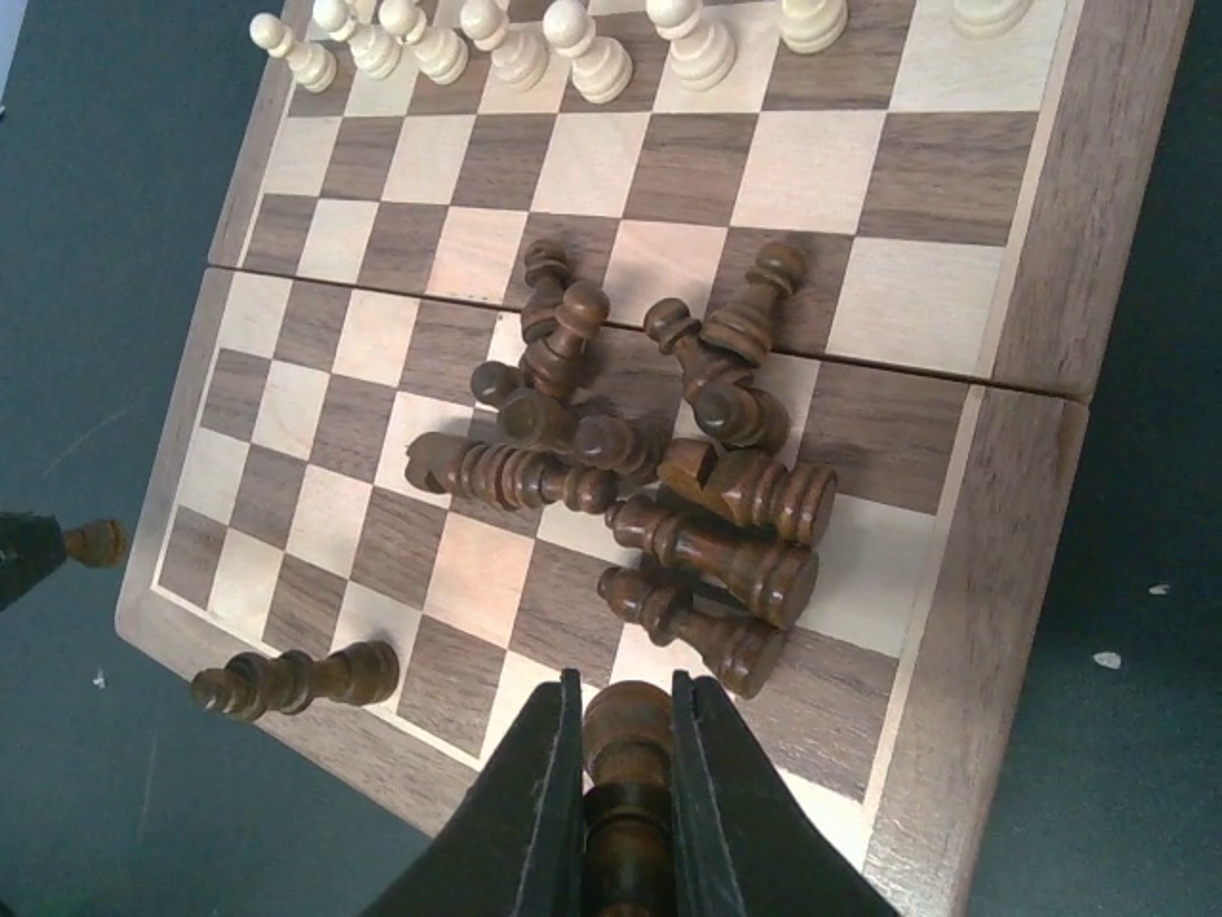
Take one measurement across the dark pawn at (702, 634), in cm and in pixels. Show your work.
Physical size ≈ 4.3 cm
Endpoints: (598, 582), (772, 669)
Size in pixels = √((772 − 598)² + (669 − 582)²) = 195 px
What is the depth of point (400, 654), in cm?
21.2
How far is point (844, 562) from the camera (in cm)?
15.8
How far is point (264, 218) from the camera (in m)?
0.269
